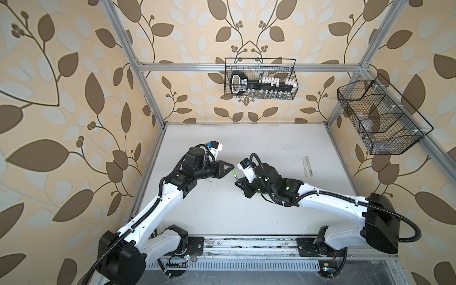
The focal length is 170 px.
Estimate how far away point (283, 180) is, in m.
0.626
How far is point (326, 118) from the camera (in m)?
1.247
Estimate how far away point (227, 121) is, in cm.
127.2
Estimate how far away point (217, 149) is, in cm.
70.4
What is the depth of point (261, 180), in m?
0.605
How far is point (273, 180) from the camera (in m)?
0.587
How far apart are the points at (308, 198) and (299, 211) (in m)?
0.383
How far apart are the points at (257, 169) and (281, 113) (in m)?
0.709
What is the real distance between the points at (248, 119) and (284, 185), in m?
0.736
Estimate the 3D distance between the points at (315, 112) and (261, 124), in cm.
37.2
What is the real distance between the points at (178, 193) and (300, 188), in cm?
38.1
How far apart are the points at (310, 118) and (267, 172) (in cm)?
83.6
